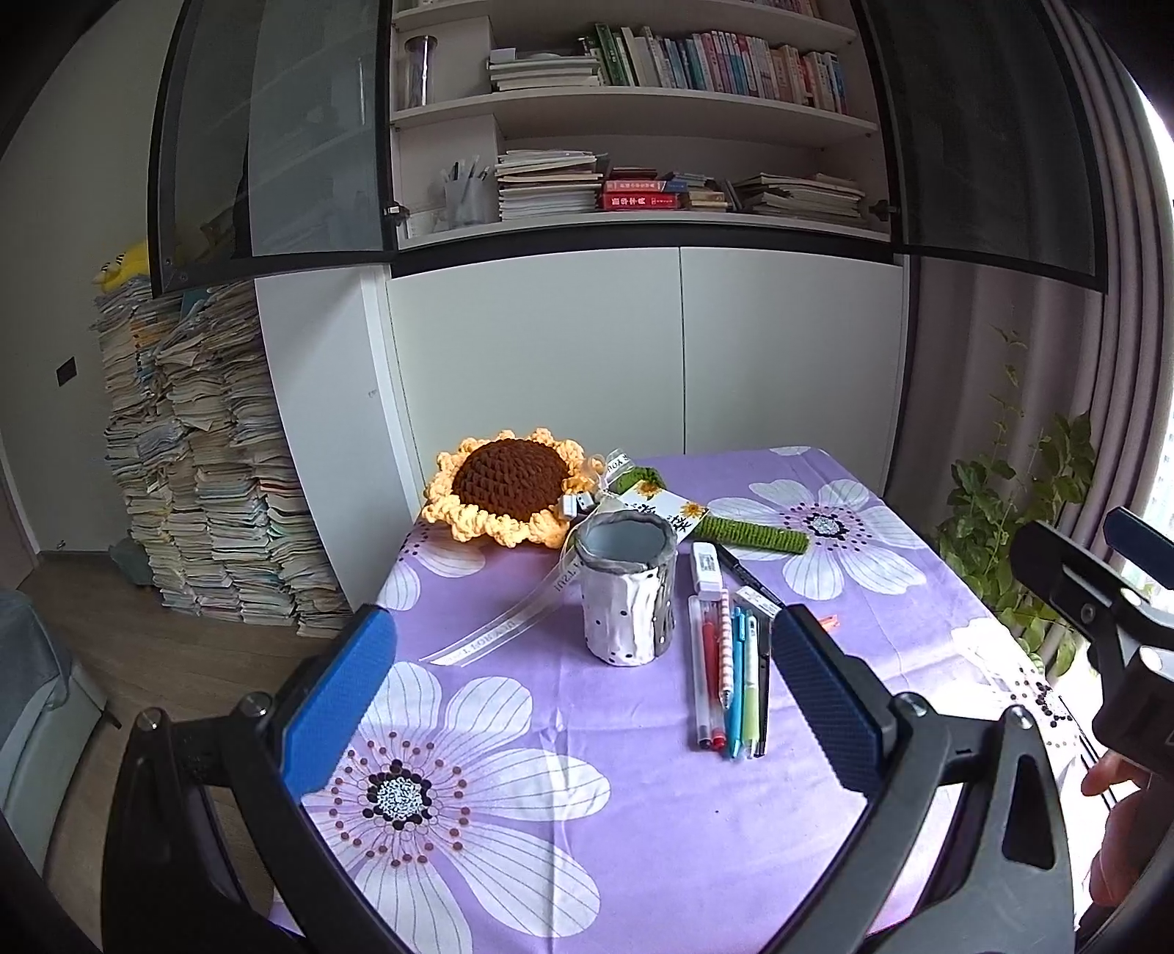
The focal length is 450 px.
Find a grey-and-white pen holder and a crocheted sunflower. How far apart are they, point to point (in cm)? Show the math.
Grey-and-white pen holder: at (621, 610), depth ≈ 29.3 cm
Crocheted sunflower: at (499, 488), depth ≈ 46.2 cm
Offset in the image plane ≈ 14.0 cm
Depth offset = 46.2 - 29.3 = 16.9 cm
Total distance = √(offset in the image plane² + depth offset²) = √(14.0² + 16.9²) = 21.9 cm
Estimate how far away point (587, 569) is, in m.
0.291
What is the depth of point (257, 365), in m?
0.736
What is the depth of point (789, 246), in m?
0.718
